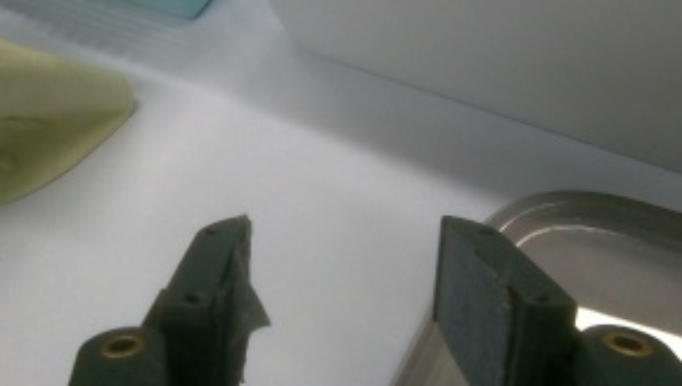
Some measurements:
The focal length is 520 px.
(1) Distance between the spot at (552,27) and the spot at (415,235) please
(Unit: inches) Reply in plain English.
Solution: Around 2.8 inches, point to point.
(2) Estimate depth: the spot at (408,148). (Unit: inches) Reply in plain English.
Solution: The spot at (408,148) sits about 7.4 inches away.
(3) Depth to the spot at (266,188), please. (Unit: inches) Reply in plain English.
Solution: I'd say 7.8 inches.
(4) Depth of the spot at (415,235) from the viewer, in inches? Reply in plain English.
Solution: 6.7 inches from the camera.
